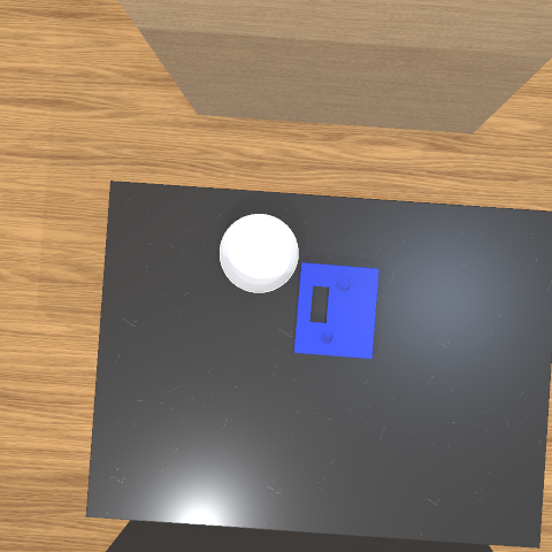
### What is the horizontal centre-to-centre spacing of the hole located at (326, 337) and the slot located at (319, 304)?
57 mm

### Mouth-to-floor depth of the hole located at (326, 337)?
7 mm

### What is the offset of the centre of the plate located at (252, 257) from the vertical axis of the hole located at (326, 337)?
184 mm

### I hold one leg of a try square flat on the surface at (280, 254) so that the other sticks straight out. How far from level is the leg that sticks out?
90 deg

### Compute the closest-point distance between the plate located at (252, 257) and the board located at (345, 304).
9 mm

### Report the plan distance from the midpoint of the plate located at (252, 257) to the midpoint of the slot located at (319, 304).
135 mm

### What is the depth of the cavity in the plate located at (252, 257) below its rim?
12 mm

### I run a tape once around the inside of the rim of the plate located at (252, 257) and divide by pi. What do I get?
132 mm

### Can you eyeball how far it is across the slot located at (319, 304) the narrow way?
28 mm

